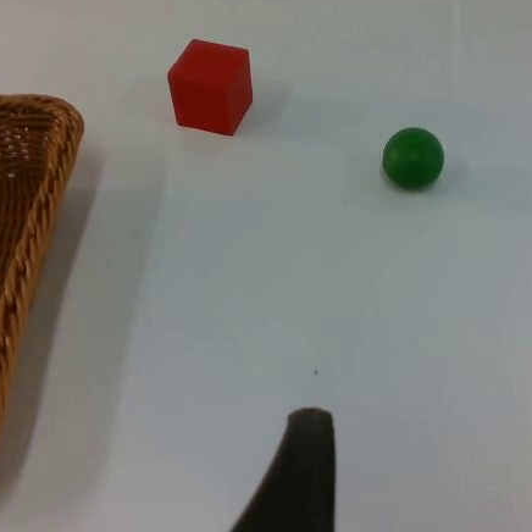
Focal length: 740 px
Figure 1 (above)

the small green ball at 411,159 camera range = 51 centimeters
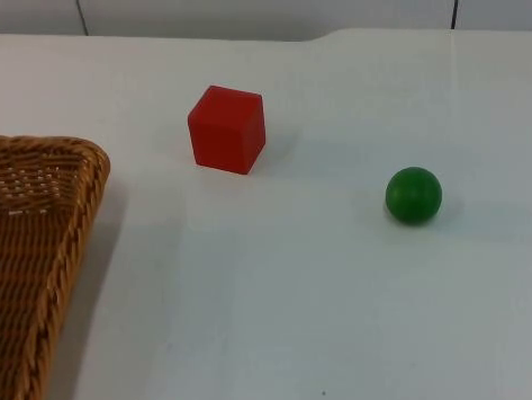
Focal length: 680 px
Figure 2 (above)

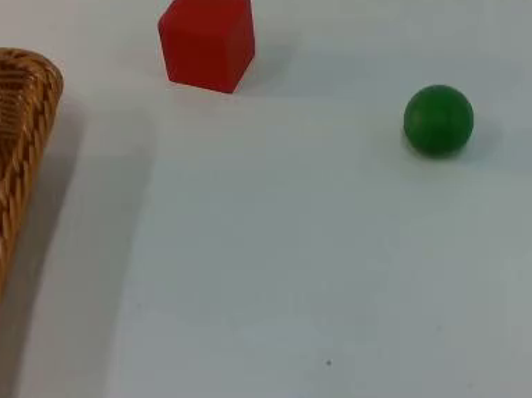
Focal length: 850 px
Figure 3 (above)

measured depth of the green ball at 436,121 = 51 centimeters
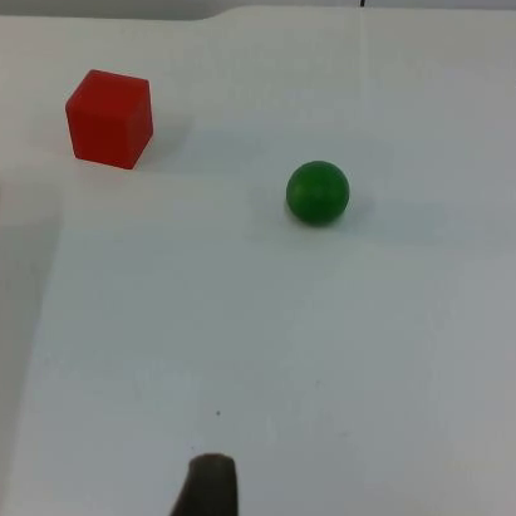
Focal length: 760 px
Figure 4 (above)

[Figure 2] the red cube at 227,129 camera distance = 55 centimeters
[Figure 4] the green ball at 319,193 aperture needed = 4 centimeters
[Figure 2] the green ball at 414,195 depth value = 51 centimeters
